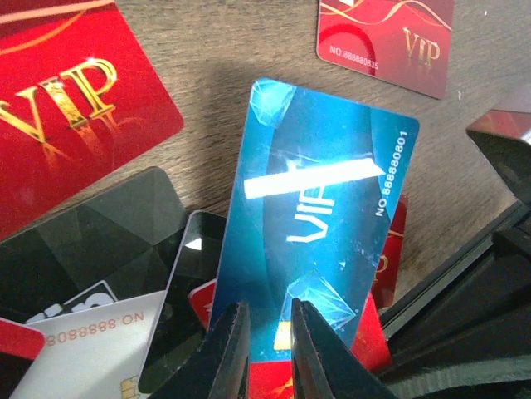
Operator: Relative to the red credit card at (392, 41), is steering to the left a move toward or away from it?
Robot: away from
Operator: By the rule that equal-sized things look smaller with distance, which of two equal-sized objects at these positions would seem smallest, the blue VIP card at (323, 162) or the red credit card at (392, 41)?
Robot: the red credit card
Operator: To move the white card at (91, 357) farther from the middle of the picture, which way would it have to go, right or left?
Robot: left
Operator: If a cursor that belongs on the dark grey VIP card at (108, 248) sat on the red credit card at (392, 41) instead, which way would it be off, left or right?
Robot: right
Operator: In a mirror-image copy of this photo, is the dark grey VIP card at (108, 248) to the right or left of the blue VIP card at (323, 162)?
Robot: right
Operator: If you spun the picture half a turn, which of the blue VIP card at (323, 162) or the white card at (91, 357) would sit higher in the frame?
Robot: the white card
